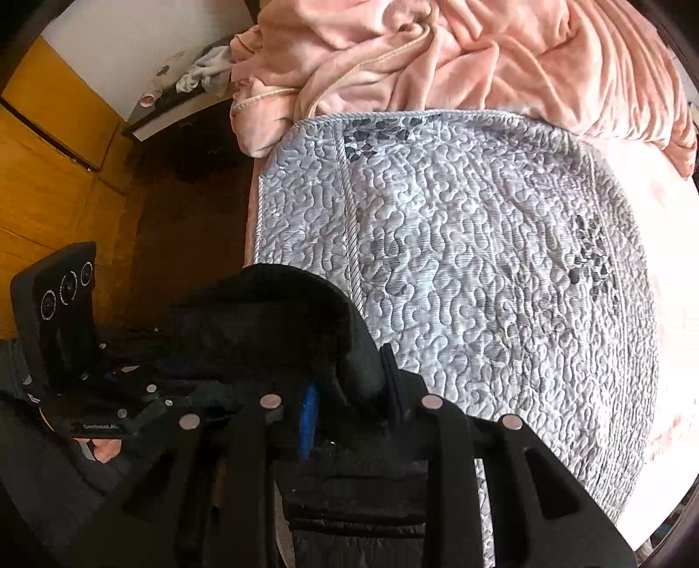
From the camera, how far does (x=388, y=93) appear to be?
0.308 meters

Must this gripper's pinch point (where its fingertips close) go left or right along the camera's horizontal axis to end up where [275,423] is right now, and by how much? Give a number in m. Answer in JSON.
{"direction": "left", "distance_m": 0.024}

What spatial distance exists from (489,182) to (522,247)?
114 mm

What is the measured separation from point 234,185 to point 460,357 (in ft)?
3.641

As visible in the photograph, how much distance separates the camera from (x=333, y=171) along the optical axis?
0.408m

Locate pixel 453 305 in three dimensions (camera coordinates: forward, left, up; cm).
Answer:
(33.7, -13.5, -2.6)

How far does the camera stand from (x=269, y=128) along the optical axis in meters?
0.354

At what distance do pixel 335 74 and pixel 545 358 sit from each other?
49.7 centimetres

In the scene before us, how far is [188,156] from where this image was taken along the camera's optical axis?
0.862 metres

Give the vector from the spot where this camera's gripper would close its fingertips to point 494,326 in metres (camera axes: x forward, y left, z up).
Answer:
(0.193, -0.193, -0.018)

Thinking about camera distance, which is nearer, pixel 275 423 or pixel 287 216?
pixel 275 423

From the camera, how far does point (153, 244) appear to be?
41.47 inches

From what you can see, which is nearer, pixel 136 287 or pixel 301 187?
pixel 301 187

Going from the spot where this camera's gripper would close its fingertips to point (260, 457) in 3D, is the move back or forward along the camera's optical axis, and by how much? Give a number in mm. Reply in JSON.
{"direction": "back", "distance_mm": 75}

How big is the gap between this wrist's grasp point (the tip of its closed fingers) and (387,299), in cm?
22.7

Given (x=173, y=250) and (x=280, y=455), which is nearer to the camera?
(x=280, y=455)

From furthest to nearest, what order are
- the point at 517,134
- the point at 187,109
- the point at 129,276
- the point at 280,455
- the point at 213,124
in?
the point at 129,276 > the point at 213,124 > the point at 187,109 > the point at 517,134 > the point at 280,455

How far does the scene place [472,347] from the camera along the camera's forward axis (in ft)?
1.060

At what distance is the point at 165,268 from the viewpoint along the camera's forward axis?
1.016 meters

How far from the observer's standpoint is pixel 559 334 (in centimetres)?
30.2

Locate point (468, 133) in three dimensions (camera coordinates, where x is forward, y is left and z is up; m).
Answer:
(0.371, -0.200, 0.260)

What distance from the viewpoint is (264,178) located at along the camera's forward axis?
423 mm

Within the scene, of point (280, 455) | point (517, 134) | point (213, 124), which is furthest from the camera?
point (213, 124)

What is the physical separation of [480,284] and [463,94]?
0.926ft

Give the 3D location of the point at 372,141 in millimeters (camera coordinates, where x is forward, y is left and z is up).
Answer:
(392, -35, 236)

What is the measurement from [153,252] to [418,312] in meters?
1.281

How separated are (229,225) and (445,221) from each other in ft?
3.053
